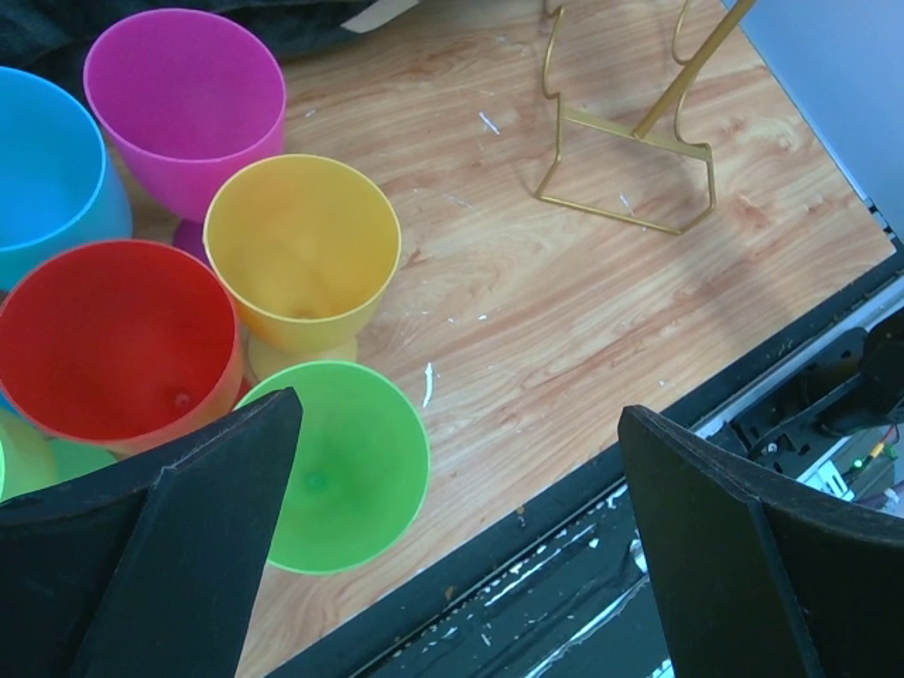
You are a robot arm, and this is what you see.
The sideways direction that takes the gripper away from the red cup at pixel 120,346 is right.
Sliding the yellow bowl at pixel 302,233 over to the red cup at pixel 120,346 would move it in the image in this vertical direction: down.
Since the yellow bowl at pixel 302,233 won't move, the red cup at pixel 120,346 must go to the right in the image to meet it.
